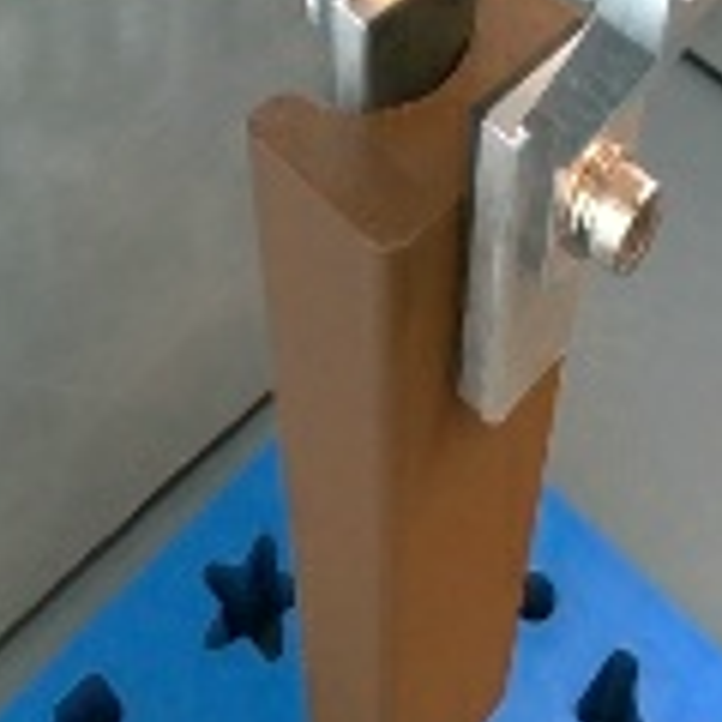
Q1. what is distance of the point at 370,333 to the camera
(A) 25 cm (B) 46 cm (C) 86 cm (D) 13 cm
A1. (D) 13 cm

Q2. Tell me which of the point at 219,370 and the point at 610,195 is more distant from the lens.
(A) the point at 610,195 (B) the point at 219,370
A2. (B) the point at 219,370

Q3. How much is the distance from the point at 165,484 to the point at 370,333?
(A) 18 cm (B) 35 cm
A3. (B) 35 cm

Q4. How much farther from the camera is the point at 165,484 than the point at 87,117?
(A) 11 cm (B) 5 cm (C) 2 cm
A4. (A) 11 cm

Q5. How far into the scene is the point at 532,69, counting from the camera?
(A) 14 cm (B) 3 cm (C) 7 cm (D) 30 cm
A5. (A) 14 cm

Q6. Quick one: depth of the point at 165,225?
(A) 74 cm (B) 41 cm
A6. (B) 41 cm

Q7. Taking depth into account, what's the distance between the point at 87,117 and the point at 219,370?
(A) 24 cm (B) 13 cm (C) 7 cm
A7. (B) 13 cm

